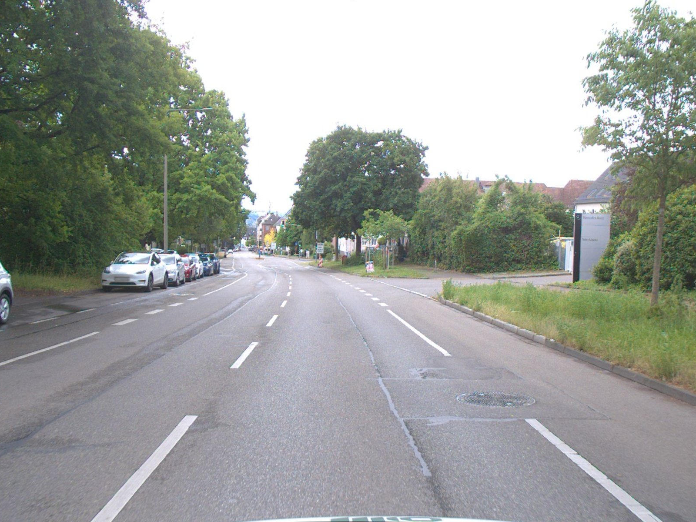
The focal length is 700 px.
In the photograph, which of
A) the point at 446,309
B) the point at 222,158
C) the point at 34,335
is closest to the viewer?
the point at 34,335

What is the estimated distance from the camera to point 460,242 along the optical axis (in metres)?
49.0

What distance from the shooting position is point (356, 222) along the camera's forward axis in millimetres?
75273

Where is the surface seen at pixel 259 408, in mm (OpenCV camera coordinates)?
(-882, 1408, 7032)

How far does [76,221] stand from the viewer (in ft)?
103

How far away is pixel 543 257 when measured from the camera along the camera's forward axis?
47.2m

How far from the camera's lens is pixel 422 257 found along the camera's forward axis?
64102 millimetres

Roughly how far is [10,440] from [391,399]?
379 centimetres

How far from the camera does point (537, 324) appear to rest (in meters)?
14.0

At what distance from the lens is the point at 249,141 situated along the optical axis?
62.9m

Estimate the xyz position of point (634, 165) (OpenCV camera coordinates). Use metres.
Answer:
(5.28, -1.69, 12.91)

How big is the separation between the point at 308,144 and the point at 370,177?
766 centimetres

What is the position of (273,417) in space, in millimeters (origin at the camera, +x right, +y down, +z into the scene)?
(-709, 1424, 6706)

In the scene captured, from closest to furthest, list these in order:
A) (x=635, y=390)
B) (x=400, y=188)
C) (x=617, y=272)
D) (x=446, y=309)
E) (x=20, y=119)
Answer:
(x=635, y=390) → (x=446, y=309) → (x=20, y=119) → (x=617, y=272) → (x=400, y=188)

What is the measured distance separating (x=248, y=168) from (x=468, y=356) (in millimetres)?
55626

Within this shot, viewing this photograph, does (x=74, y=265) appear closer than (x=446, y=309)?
No

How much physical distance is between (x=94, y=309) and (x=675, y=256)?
57.5 ft

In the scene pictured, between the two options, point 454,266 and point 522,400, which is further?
point 454,266

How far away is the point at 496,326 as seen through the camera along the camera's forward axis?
16.0m

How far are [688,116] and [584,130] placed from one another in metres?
1.68

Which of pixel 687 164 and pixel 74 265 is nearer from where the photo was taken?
pixel 687 164

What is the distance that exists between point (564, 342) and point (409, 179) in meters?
62.9

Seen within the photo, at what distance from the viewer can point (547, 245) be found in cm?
4820
